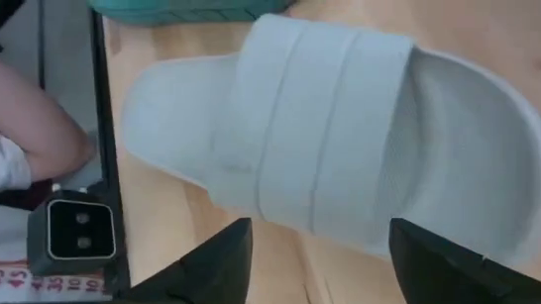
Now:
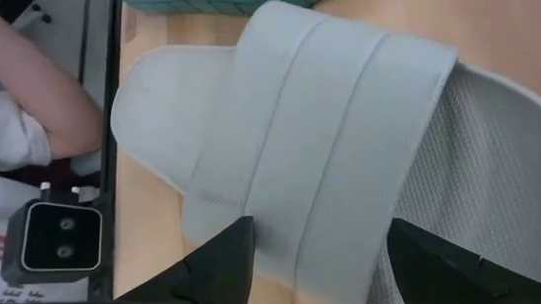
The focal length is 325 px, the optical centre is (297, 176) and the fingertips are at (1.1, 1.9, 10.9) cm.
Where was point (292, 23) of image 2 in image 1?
[285, 31]
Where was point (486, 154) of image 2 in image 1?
[445, 117]
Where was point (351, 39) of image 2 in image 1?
[332, 38]
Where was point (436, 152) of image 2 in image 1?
[405, 120]
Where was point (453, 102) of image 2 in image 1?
[415, 76]
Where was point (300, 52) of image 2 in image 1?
[294, 54]
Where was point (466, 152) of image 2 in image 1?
[429, 114]
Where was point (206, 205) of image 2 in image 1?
[228, 171]
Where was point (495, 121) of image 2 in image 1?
[448, 88]
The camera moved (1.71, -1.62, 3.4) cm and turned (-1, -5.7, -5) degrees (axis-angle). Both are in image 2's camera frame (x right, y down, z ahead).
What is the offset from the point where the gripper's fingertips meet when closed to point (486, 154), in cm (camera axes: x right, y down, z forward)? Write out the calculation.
Same point in image 1: (445, 117)
Lens distortion: small
Corrected for the turn = (445, 117) rotated by (1, 5.7, 5) degrees = (492, 123)
Disparity in y = 123 − 154 = -31 px
Pixels from centre = 123 − 176 = -53 px
Depth = (focal length × move down − pixels from centre × move ahead) / disparity = (325 × (-1.62) − (-53) × 3.4) / (-31) = (-526.5 − (-180.2)) / (-31) = -346.3 / (-31) = 11.2 cm
Right of the camera = (x − centre x) × depth / focal length = (486 − 297) × 11.2 / 325 = 6.5 cm
Down from the camera = (y − centre y) × depth / focal length = (154 − 176) × 11.2 / 325 = -0.8 cm
From the fingertips = (right, down, depth) − fingertips = (6.5, -0.8, 11.2) − (1.1, 1.9, 10.9) = (5.4, -2.7, 0.3) cm
If I closed now, would that point be between the fingertips? no
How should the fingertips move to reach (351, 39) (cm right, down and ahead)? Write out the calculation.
Same point in image 1: (332, 38)
Lens distortion: small
Corrected for the turn = (332, 38) rotated by (1, 5.7, 5) degrees = (378, 34)
Disparity in x = 378 − 351 = 27 px
Pixels from centre = 378 − 297 = 81 px
Depth = (focal length × move right − pixels from centre × move ahead) / disparity = (325 × 1.71 − 81 × 3.4) / 27 = (555.75 − 275.4) / 27 = 280.35 / 27 = 10.4 cm
Right of the camera = (x − centre x) × depth / focal length = (351 − 297) × 10.4 / 325 = 1.7 cm
Down from the camera = (y − centre y) × depth / focal length = (39 − 176) × 10.4 / 325 = -4.4 cm
From the fingertips = (right, down, depth) − fingertips = (1.7, -4.4, 10.4) − (1.1, 1.9, 10.9) = (0.6, -6.3, -0.5) cm
If I closed now, would that point be between the fingertips? no
